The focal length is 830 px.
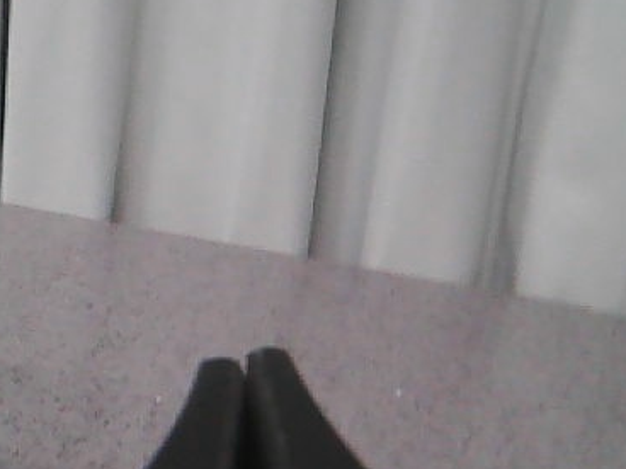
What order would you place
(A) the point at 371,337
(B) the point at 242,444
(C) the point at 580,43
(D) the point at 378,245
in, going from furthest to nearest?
(D) the point at 378,245 → (C) the point at 580,43 → (A) the point at 371,337 → (B) the point at 242,444

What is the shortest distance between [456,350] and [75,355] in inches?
9.84

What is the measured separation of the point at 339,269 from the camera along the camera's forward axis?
67.1cm

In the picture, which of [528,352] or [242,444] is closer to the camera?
[242,444]

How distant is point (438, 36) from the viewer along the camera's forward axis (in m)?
0.632

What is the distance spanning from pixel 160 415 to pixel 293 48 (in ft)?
1.040

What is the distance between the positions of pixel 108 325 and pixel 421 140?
288 millimetres

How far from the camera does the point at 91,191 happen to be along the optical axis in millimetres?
683

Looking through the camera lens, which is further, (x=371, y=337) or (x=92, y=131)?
(x=92, y=131)

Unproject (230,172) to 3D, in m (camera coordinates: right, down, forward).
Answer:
(-0.068, -0.051, 0.677)

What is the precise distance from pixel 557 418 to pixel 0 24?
0.502m

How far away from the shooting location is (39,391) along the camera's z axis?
0.431m

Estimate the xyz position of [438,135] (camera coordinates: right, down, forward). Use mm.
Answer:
(97, -78, 659)

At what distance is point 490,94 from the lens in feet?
2.149

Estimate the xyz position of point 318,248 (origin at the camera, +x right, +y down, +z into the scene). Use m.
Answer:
(0.005, 0.012, 0.703)

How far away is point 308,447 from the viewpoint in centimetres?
8.8

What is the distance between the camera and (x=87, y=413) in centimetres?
42.1

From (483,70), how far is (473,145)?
2.31 inches

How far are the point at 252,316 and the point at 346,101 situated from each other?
0.207 metres

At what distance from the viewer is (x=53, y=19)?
63.7 centimetres

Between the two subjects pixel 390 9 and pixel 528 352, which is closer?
pixel 528 352

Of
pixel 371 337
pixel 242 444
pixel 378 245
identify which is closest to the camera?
pixel 242 444

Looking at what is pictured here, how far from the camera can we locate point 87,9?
63.6 centimetres
